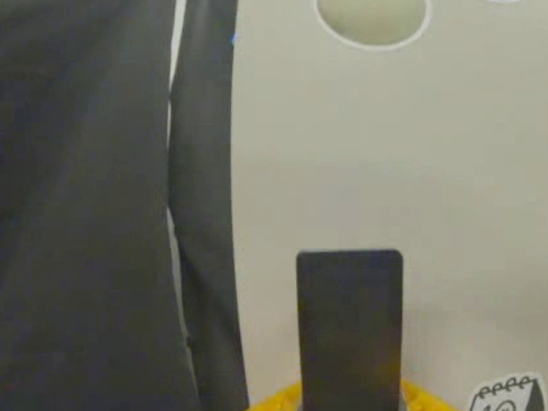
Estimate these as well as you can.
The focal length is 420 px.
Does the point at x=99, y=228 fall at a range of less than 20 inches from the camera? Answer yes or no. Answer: No.
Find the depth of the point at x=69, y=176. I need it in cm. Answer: 87.4 centimeters.
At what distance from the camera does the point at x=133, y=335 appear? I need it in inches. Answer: 36.7 inches.
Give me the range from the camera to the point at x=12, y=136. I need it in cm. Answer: 78.9 centimeters.
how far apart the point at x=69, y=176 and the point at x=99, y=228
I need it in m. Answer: 0.153 meters.
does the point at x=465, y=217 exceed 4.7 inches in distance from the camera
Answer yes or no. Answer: Yes.
